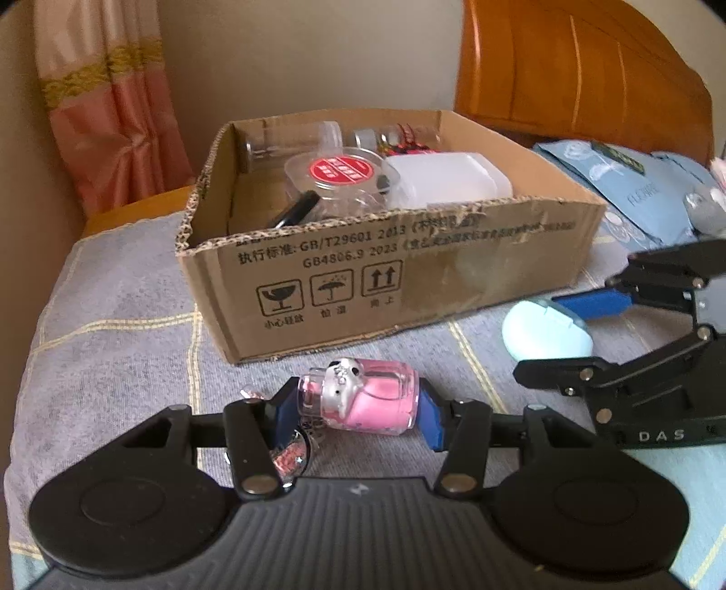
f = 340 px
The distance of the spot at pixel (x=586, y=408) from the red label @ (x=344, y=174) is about 21.1 centimetres.
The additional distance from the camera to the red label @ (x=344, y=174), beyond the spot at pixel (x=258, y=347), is 4.6 centimetres.
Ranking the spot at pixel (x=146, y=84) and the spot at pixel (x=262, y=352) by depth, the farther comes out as the spot at pixel (x=146, y=84).
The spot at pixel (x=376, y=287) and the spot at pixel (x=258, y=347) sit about 6.8 centimetres from each other.
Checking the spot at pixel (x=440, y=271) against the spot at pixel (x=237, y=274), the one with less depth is the spot at pixel (x=237, y=274).
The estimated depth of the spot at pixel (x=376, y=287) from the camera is 16.4 centimetres.
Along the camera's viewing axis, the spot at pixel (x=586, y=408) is 15.7 centimetres out.
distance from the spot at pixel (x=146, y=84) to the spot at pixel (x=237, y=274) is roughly 60.3 centimetres
